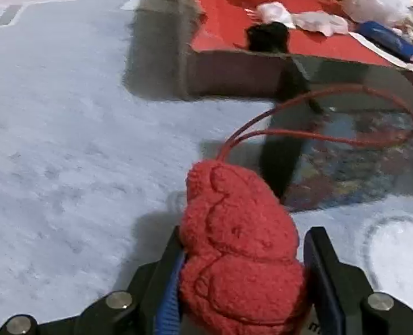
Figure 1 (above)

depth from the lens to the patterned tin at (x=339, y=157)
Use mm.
Estimated at 145 millimetres.
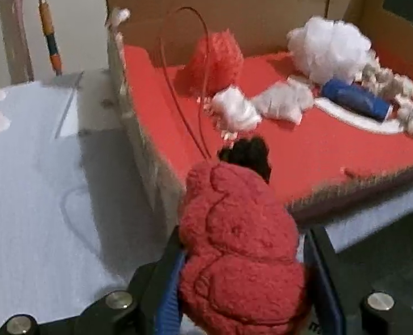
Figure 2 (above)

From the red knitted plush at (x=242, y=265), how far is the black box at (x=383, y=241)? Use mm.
Just about 81 millimetres.
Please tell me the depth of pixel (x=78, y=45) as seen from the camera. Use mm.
Estimated at 1145 millimetres.
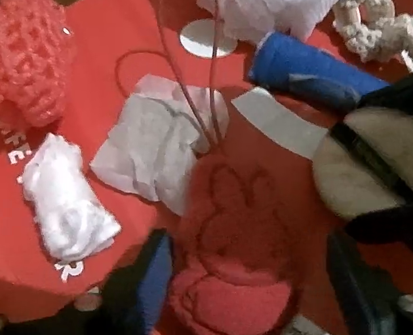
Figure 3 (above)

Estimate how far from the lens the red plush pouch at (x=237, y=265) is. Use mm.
I'd estimate 104 millimetres.
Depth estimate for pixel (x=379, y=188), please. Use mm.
Its depth is about 136 millimetres.
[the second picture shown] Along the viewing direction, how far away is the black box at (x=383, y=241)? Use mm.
136 millimetres from the camera.
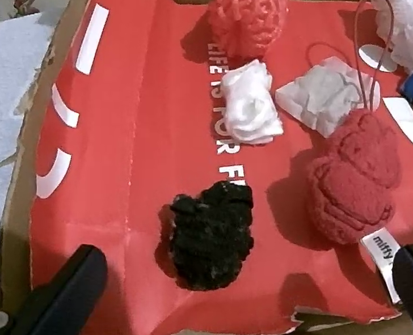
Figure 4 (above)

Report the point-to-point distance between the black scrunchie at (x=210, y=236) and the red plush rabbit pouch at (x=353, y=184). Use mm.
I get 62 millimetres.
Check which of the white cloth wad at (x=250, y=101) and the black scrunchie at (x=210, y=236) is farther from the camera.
That's the white cloth wad.
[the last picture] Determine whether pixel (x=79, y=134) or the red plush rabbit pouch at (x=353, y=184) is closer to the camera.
The red plush rabbit pouch at (x=353, y=184) is nearer the lens.
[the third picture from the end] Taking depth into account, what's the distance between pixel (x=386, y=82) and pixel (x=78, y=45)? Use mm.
~1102 millimetres
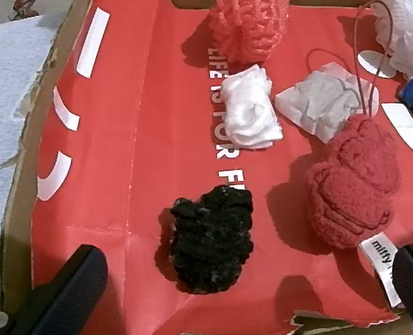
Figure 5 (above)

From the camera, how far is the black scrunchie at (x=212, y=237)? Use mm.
135 millimetres or so.
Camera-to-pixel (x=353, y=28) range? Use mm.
Looks like 246 millimetres.
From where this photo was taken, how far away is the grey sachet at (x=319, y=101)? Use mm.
It's about 190 millimetres away.
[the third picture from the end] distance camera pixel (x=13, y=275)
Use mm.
I'd say 134 millimetres.
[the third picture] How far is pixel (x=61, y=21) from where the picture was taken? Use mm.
Maybe 149 millimetres.
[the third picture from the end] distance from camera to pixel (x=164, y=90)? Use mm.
About 151 millimetres.
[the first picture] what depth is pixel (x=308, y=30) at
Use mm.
About 314 millimetres.
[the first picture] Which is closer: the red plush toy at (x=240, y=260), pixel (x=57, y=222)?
That would be the red plush toy at (x=240, y=260).
